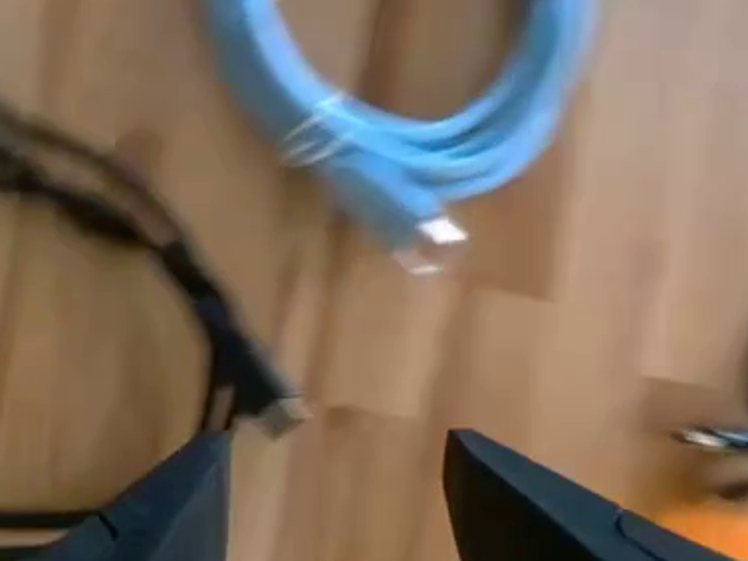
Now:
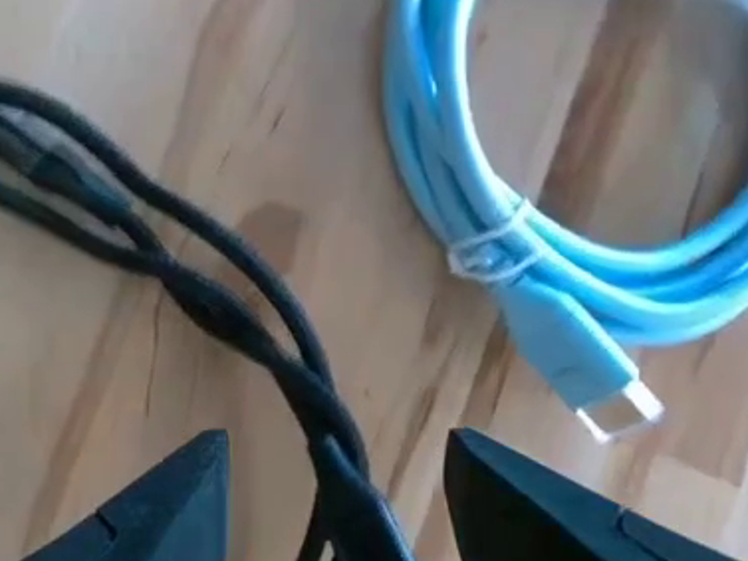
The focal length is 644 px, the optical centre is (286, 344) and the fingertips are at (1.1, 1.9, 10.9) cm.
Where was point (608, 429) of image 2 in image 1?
[428, 265]
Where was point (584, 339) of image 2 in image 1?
[395, 194]
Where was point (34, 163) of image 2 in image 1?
out of view
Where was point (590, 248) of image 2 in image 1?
[396, 123]
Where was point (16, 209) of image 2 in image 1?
out of view
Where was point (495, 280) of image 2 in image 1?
[317, 160]
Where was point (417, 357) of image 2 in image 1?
[272, 238]
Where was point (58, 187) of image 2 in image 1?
out of view
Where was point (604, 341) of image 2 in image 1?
[411, 193]
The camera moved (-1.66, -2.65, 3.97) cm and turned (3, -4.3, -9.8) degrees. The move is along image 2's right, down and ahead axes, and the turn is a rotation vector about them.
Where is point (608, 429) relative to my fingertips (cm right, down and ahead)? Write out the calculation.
Same point in image 1: (428, 265)
Lens distortion: small
With the camera's turn undone = (428, 265) rotated by (-3, 4.3, 9.8) degrees = (487, 327)
Parallax in x = 487 - 608 = -121 px
Pixels from centre = 487 - 286 = 201 px
Depth = (focal length × move right - pixels from centre × move ahead) / parallax = (644 × (-1.66) - 201 × 3.97) / (-121) = (-1069.04 - 797.97) / (-121) = -1867.01 / (-121) = 15.4 cm
Right of the camera = (x - centre x) × depth / focal length = (608 - 286) × 15.4 / 644 = 7.7 cm
Down from the camera = (y - centre y) × depth / focal length = (429 - 344) × 15.4 / 644 = 2.0 cm
From the fingertips = (right, down, depth) - fingertips = (7.7, 2.0, 15.4) - (1.1, 1.9, 10.9) = (6.6, 0.1, 4.5) cm
If I closed now, would that point be between the fingertips? no
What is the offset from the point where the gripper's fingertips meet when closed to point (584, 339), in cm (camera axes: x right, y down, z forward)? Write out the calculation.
Same point in image 1: (395, 194)
Lens distortion: small
With the camera's turn undone = (395, 194) rotated by (-3, 4.3, 9.8) degrees = (465, 252)
Parallax in x = 465 - 584 = -119 px
Pixels from centre = 465 - 286 = 179 px
Depth = (focal length × move right - pixels from centre × move ahead) / parallax = (644 × (-1.66) - 179 × 3.97) / (-119) = (-1069.04 - 710.63) / (-119) = -1779.67 / (-119) = 15.0 cm
Right of the camera = (x - centre x) × depth / focal length = (584 - 286) × 15.0 / 644 = 6.9 cm
Down from the camera = (y - centre y) × depth / focal length = (339 - 344) × 15.0 / 644 = -0.1 cm
From the fingertips = (right, down, depth) - fingertips = (6.9, -0.1, 15.0) - (1.1, 1.9, 10.9) = (5.8, -2.0, 4.1) cm
If I closed now, would that point be between the fingertips? no
